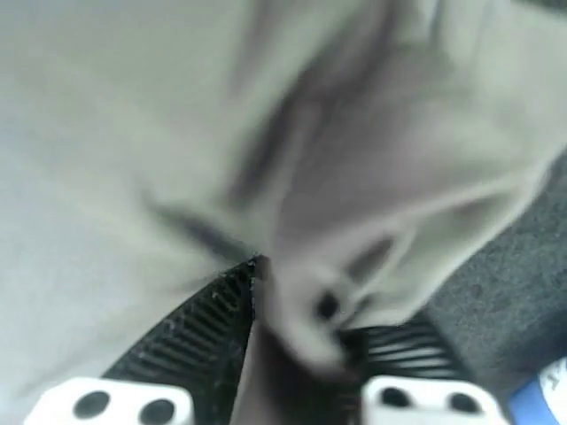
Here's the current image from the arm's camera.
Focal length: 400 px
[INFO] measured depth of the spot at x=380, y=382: 97 millimetres
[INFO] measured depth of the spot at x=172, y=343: 114 millimetres
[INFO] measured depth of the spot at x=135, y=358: 107 millimetres
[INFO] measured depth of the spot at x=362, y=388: 97 millimetres
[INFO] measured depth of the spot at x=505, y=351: 153 millimetres
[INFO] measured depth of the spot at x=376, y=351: 111 millimetres
